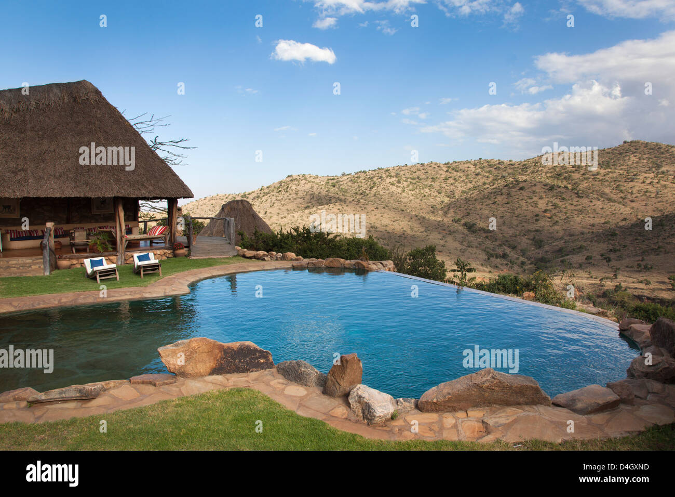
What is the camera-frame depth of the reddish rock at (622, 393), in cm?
480.9
